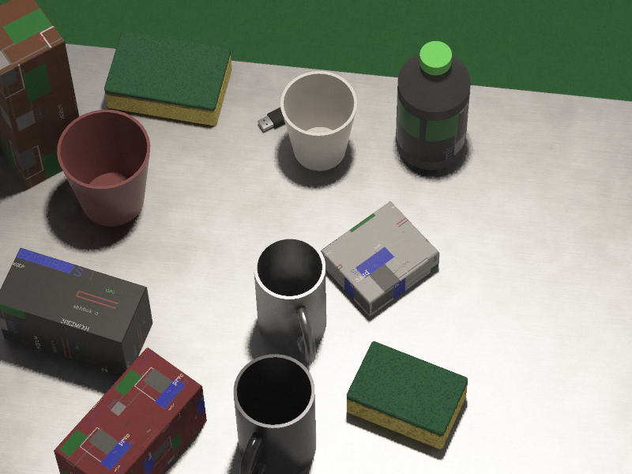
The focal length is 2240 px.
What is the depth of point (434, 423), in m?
2.04
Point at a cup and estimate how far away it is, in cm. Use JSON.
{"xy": [105, 163], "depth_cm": 220.6}
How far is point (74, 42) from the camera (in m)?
3.40
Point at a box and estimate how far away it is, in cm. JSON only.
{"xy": [380, 258], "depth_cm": 213.8}
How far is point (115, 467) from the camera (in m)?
1.98
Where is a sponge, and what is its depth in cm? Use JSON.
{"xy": [407, 394], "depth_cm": 205.9}
